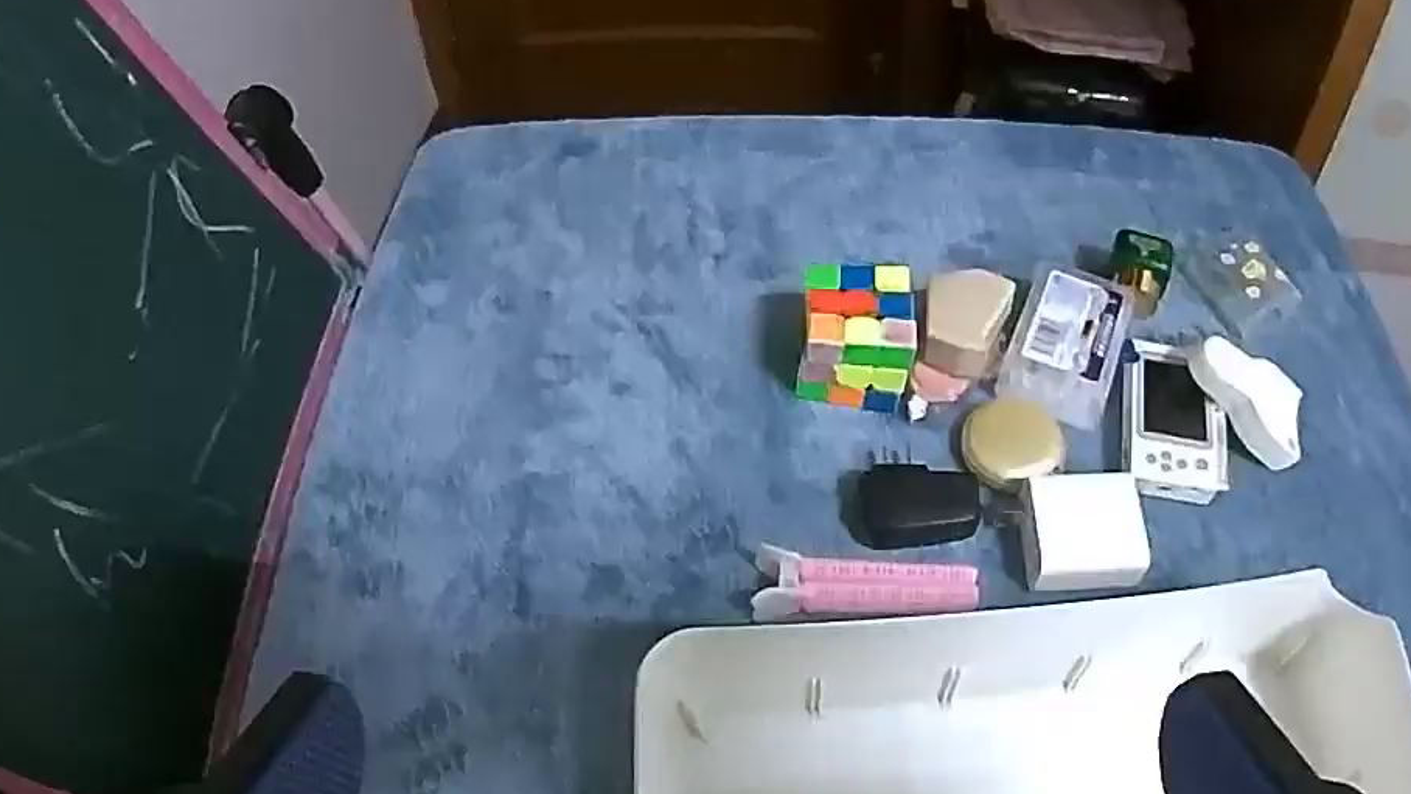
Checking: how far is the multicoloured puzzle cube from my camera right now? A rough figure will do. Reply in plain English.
The scene depth at the multicoloured puzzle cube is 474 mm.
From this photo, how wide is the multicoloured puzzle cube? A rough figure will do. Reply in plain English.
To grasp the multicoloured puzzle cube, the gripper must open about 55 mm.
